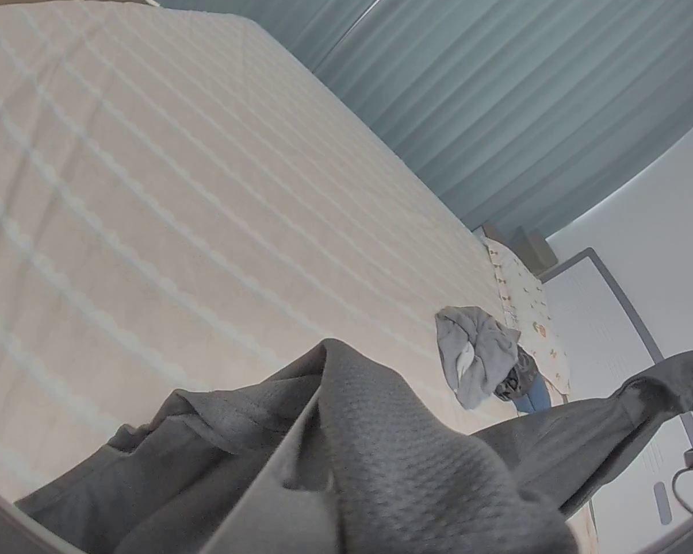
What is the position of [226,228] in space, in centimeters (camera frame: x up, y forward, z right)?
(6.5, 40.7, -17.1)

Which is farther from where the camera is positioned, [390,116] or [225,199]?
[390,116]

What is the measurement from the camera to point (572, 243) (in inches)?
57.69

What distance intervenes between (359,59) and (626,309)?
1726 mm

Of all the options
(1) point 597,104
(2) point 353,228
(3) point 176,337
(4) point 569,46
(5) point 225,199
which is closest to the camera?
(3) point 176,337

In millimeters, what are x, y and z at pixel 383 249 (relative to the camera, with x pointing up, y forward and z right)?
(64, 690, 87)

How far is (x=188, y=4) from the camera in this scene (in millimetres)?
1101

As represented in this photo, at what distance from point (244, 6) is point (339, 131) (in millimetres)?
1052

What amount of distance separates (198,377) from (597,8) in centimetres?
197.1

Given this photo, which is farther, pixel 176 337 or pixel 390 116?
pixel 390 116

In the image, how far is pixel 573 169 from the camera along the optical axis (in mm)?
1351

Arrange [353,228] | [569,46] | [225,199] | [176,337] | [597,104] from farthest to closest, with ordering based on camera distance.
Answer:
[597,104], [569,46], [353,228], [225,199], [176,337]

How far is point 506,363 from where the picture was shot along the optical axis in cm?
61.3

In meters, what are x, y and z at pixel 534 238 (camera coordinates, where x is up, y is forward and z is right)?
(0.204, 1.651, 1.174)

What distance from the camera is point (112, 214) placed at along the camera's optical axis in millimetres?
290

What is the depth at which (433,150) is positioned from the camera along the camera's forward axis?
1.46 m

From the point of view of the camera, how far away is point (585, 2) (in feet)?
2.51

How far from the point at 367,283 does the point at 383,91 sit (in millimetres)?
1200

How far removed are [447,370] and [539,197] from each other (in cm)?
145.7

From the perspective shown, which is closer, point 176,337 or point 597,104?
point 176,337

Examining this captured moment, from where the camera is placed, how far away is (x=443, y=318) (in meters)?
0.68

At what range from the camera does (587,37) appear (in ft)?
2.86

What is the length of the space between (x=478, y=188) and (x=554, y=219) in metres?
0.57
